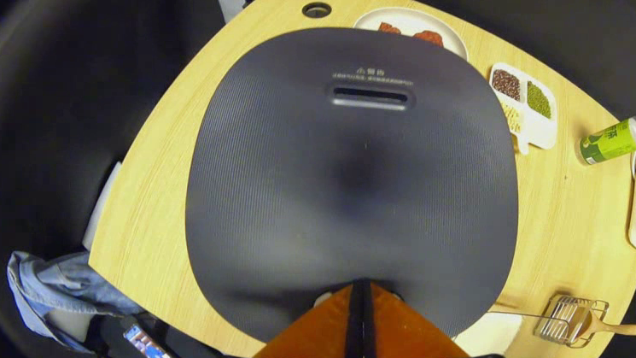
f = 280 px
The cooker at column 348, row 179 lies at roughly 14.8 centimeters from the camera.
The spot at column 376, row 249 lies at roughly 14.3 centimeters from the camera.
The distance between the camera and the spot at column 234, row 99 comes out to 16.0 centimeters.
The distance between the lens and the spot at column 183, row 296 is 32.6 centimeters.
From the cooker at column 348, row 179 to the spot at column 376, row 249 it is 4.6 centimeters.
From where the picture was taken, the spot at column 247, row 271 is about 14.7 centimeters away.
